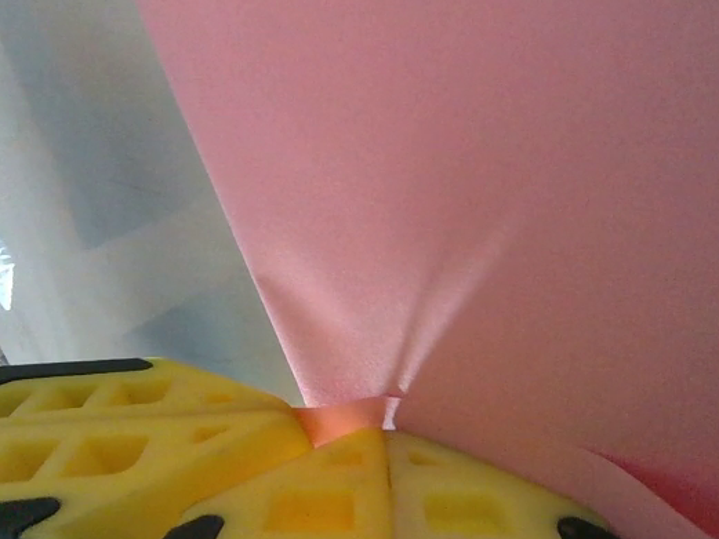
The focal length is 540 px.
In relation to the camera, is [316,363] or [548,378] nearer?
[548,378]

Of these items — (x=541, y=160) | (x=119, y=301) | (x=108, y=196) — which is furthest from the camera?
(x=119, y=301)

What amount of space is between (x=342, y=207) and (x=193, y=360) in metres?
0.092

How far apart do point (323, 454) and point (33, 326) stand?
0.316 m

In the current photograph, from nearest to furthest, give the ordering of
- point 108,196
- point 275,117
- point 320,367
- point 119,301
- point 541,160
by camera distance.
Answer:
point 541,160
point 275,117
point 320,367
point 108,196
point 119,301

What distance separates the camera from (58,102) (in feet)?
0.441

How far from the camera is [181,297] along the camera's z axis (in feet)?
0.436

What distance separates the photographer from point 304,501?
73 mm

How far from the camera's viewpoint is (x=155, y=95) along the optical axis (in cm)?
9.7

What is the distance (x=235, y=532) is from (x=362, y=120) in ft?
0.162

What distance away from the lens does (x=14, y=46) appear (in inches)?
5.45

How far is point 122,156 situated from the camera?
0.121 meters

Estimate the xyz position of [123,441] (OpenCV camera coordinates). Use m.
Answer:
(-0.037, 0.027, 0.086)

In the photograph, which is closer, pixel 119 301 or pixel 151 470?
pixel 151 470

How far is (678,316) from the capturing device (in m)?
0.047

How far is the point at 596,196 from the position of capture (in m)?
0.048

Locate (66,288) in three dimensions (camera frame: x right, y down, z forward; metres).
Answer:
(-0.117, 0.008, 0.221)

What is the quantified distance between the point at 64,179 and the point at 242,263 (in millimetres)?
89

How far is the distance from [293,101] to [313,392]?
5.7 cm

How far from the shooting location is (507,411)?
0.224 feet

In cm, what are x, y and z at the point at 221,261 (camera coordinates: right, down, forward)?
(-2.7, -0.2, 10.8)

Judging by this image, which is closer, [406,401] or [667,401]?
[667,401]

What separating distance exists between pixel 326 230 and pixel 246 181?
0.060 feet
